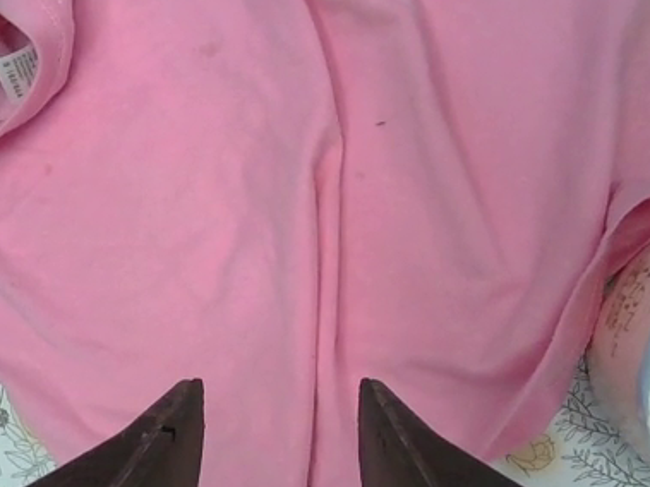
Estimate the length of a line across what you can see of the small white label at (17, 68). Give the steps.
Actual size ≈ 2.1 cm
Edge pixels: (12, 53), (27, 95)
Size in pixels = sqrt((27 - 12)^2 + (95 - 53)^2) = 45 px
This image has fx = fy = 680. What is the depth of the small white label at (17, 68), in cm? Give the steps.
Distance = focal length * actual size / size in pixels = 680 * 2.1 / 45 = 31.7 cm
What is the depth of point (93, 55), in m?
0.333
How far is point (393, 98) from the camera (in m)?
0.281
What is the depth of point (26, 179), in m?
0.343
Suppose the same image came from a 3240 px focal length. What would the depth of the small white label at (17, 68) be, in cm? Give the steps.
Distance = focal length * actual size / size in pixels = 3240 * 2.1 / 45 = 151.2 cm
